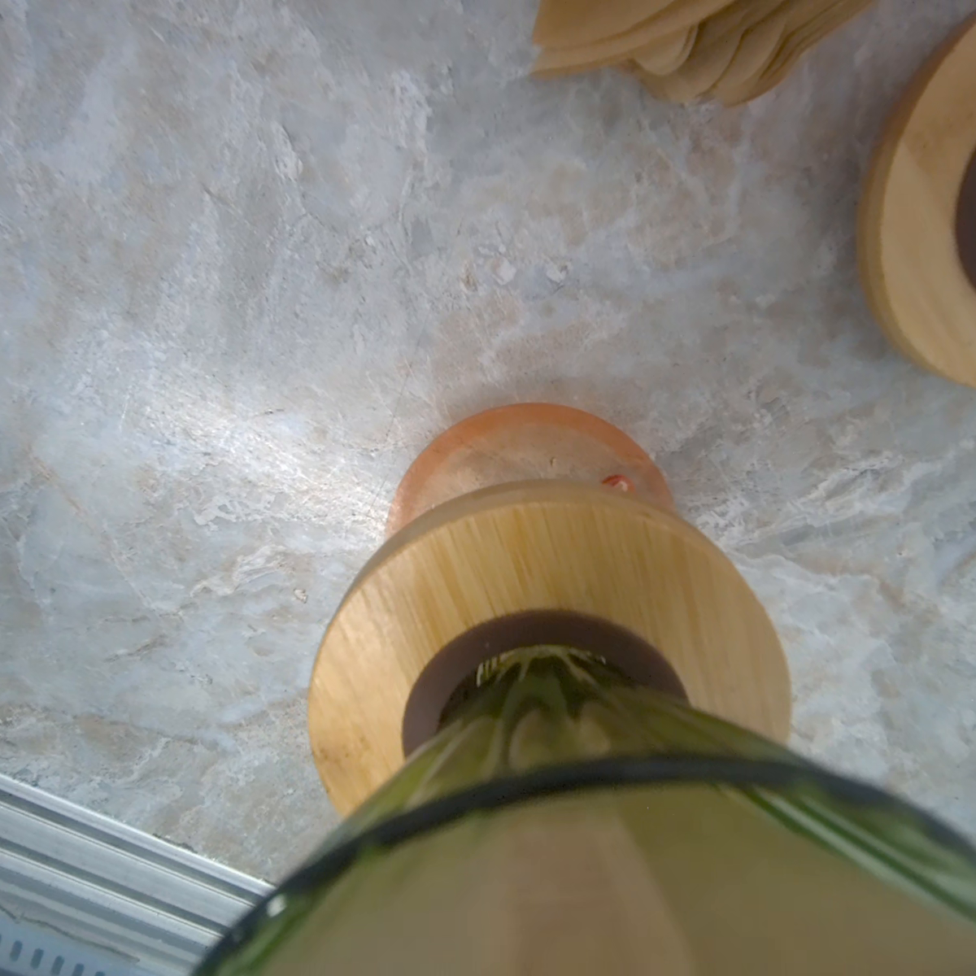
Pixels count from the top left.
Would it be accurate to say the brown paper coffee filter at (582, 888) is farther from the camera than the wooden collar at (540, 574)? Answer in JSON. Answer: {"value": "no"}
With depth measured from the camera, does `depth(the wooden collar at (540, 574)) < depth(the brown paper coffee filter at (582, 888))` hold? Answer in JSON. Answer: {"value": "no"}
